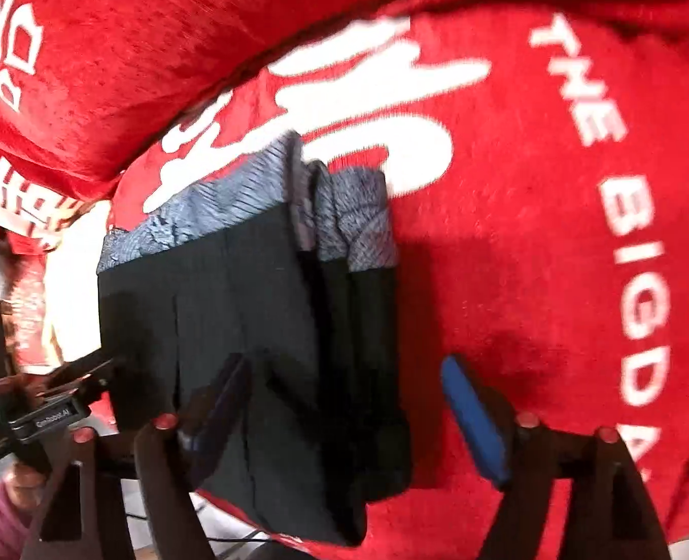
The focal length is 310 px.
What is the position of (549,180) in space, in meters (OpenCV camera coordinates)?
(0.107, -0.051, 0.131)

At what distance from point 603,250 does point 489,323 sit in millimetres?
74

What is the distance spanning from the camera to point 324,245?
0.13 metres

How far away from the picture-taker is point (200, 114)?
0.923 ft

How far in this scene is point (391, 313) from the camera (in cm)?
13.4

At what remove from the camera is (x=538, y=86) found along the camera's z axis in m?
0.13

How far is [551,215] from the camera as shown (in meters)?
0.13

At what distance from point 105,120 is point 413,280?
0.37 meters

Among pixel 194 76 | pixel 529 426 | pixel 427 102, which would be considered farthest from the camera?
pixel 194 76

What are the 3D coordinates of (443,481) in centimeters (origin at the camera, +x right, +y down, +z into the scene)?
(5.8, 11.8, 14.8)

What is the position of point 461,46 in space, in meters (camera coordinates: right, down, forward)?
(0.077, -0.153, 0.152)

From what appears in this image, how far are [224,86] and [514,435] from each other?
0.34 meters

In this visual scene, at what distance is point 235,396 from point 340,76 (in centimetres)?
21.4

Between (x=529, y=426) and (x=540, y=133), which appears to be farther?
(x=540, y=133)

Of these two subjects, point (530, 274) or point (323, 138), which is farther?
point (323, 138)

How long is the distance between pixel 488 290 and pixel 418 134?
9.7 cm

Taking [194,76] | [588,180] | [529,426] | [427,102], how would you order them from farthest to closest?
[194,76]
[427,102]
[588,180]
[529,426]

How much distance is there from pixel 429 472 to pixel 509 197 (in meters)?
0.16

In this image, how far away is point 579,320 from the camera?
123mm

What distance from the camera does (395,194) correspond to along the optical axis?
0.17 meters

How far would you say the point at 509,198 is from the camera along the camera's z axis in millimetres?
141

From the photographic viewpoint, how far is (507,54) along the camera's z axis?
0.14 m

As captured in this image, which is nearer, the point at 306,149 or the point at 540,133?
the point at 540,133
